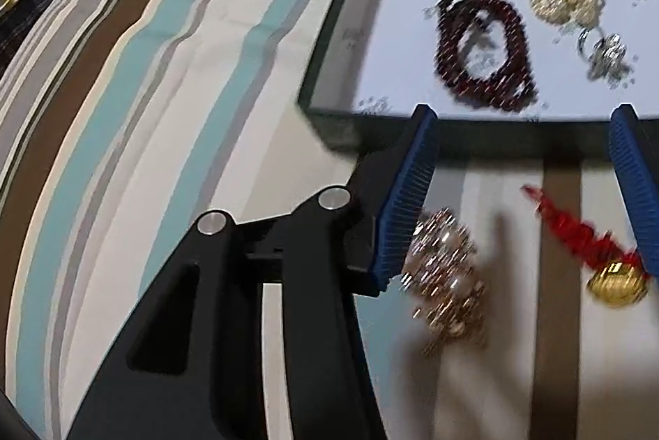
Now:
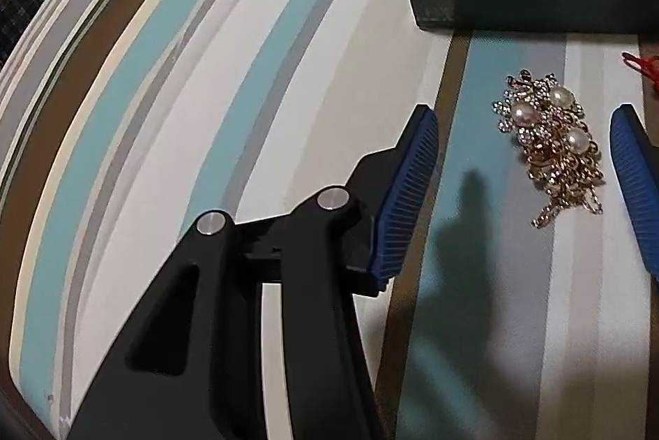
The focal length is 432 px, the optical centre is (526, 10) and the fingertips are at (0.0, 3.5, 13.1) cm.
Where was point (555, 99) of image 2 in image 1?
[442, 243]
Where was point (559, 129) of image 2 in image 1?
[442, 275]
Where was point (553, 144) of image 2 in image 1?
[434, 290]
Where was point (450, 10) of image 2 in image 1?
[352, 138]
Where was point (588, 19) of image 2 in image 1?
[487, 152]
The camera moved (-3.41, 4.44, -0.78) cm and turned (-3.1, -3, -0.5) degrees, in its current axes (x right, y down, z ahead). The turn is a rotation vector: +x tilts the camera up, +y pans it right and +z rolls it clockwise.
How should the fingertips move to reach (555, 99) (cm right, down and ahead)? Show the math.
In image 1: (442, 243)
Lens distortion: too large to triangulate
Estimated depth ≈ 15.2 cm
Right of the camera = (x - centre x) × depth / focal length = (555 - 526) × 15.2 / 432 = 1.0 cm
Down from the camera = (y - centre y) × depth / focal length = (99 - 10) × 15.2 / 432 = 3.1 cm
From the fingertips = (right, down, depth) - fingertips = (1.0, 3.1, 15.2) - (0.0, 3.5, 13.1) = (1.0, -0.4, 2.1) cm
If I closed now, would that point be between the fingertips? no
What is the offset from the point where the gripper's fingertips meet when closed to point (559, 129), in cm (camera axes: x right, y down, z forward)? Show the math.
In image 1: (442, 275)
Lens distortion: too large to triangulate
Estimated depth ≈ 14.5 cm
Right of the camera = (x - centre x) × depth / focal length = (559 - 526) × 14.5 / 432 = 1.1 cm
Down from the camera = (y - centre y) × depth / focal length = (129 - 10) × 14.5 / 432 = 4.0 cm
From the fingertips = (right, down, depth) - fingertips = (1.1, 4.0, 14.5) - (0.0, 3.5, 13.1) = (1.1, 0.5, 1.4) cm
If I closed now, would that point be between the fingertips? maybe
